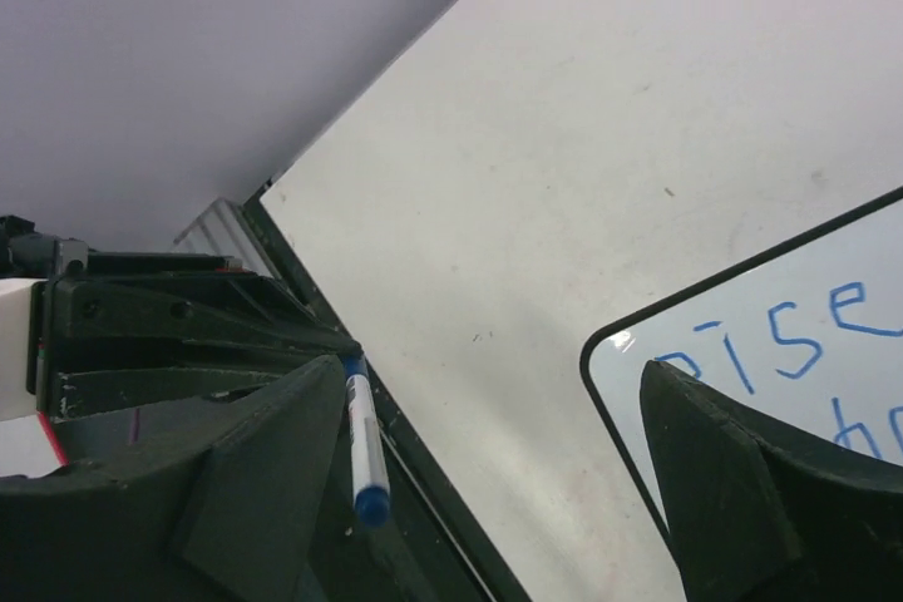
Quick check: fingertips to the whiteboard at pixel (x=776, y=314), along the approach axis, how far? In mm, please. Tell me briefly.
That'd be 115 mm.
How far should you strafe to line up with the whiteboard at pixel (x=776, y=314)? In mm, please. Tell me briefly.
Close to 164 mm to the right.
